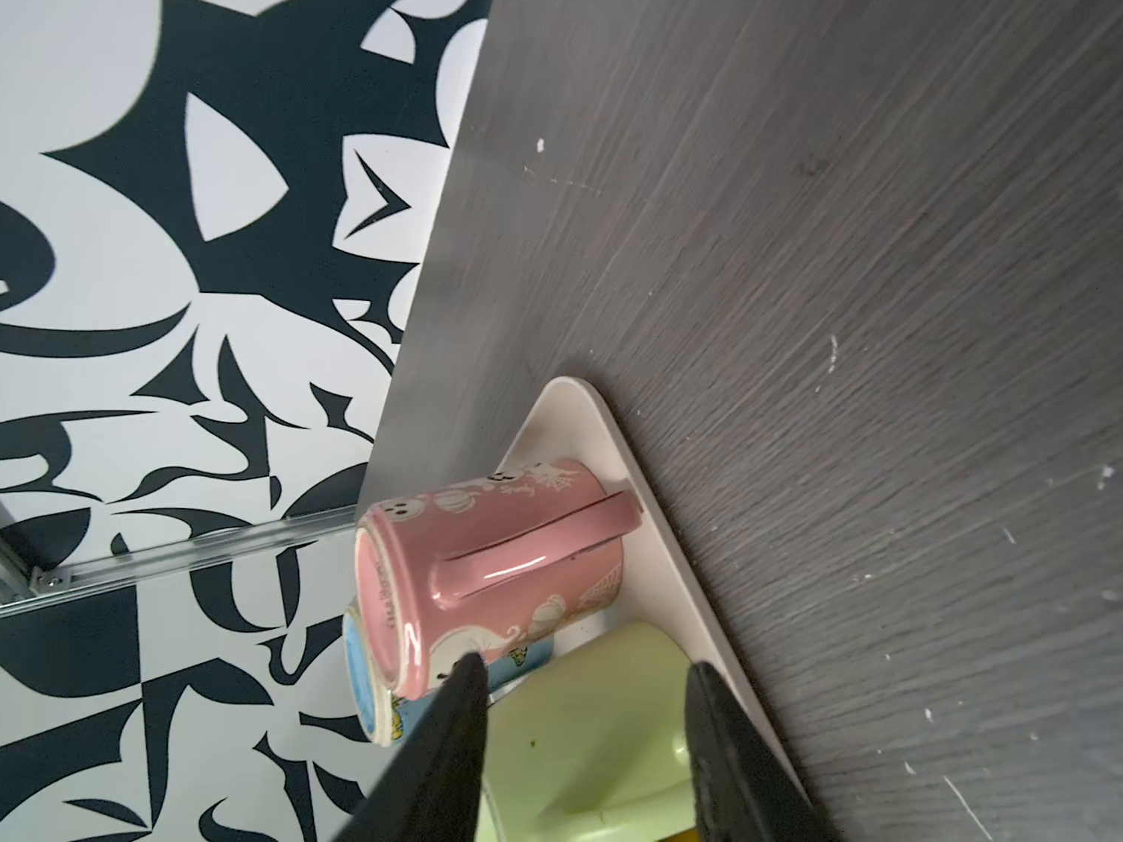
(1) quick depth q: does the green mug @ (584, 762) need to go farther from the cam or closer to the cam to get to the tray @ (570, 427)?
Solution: Farther
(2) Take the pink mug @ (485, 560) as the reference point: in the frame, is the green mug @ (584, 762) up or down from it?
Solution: Down
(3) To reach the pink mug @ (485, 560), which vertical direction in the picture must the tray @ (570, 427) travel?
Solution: Down
